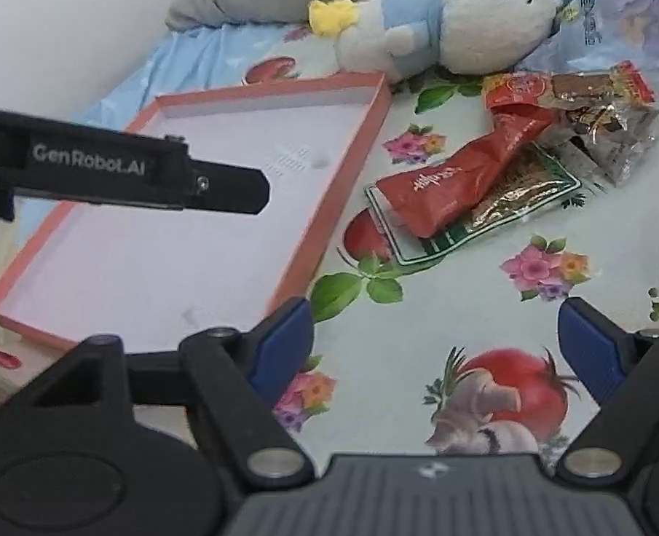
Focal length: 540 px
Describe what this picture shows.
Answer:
A gripper with blue pads reaches over a floral and vegetable-patterned cloth with a shallow pink-rimmed box, a pile of snack packets and a plush toy on it.
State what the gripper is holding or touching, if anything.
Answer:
Nothing; its jaws are open and empty.
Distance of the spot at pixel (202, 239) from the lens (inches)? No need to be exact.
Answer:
18 inches
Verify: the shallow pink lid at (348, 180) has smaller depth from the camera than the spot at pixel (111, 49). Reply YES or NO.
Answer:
YES
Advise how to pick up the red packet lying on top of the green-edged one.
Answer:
Pinch it gently around its middle.
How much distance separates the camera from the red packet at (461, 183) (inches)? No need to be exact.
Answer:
15 inches
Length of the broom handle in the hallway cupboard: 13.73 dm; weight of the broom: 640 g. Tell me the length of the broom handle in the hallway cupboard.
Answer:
The broom handle is 13.73 dm long.
